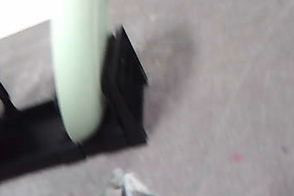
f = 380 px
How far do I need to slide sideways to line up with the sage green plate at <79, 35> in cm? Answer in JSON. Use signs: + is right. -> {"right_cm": -3.5}
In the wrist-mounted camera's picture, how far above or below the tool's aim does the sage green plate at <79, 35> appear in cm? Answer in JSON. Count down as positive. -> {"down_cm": -1.8}
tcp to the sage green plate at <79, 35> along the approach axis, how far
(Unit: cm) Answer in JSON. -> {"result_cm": 18.7}
